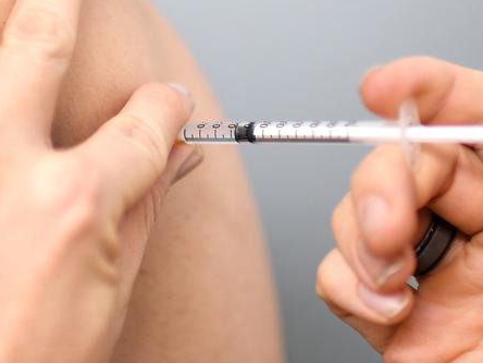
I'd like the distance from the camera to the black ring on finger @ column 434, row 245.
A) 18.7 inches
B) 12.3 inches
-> B)
